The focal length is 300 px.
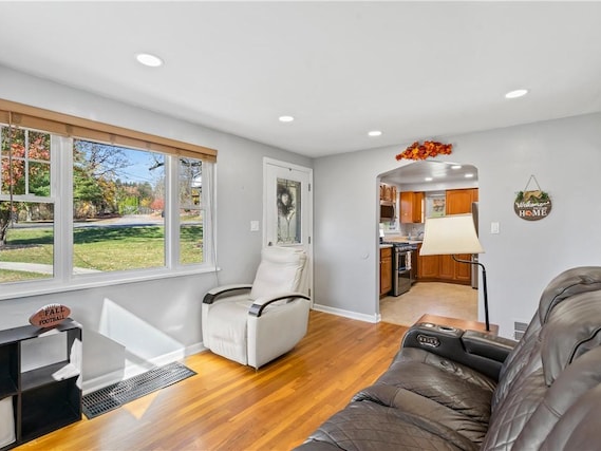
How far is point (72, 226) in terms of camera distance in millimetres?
2324

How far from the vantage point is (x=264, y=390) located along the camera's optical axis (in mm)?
2374

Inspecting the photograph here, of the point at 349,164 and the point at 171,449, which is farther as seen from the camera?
the point at 349,164

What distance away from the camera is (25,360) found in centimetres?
207

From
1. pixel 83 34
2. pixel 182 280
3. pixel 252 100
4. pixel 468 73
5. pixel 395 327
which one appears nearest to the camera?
pixel 83 34

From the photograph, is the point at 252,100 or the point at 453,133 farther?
the point at 453,133

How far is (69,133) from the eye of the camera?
7.35 ft

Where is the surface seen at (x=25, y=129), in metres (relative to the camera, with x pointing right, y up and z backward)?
(-1.92, 0.67, -2.11)

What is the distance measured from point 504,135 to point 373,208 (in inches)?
65.3

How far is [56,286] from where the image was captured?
7.24ft

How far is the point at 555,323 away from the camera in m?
0.83

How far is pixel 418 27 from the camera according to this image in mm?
1577

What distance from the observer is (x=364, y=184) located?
4.14m

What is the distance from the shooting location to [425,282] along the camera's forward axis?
6949 mm

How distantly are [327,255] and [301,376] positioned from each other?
2165mm

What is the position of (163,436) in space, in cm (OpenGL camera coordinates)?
(-85, -131, -186)

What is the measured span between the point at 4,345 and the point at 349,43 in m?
2.69

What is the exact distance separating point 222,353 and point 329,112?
97.2 inches

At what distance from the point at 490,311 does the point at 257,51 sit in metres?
3.39

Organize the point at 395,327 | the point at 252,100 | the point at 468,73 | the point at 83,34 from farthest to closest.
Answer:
1. the point at 395,327
2. the point at 252,100
3. the point at 468,73
4. the point at 83,34

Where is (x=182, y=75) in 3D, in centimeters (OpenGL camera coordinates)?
(-82, 105, -209)

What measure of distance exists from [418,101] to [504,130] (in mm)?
1343

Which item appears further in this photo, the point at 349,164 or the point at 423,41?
the point at 349,164
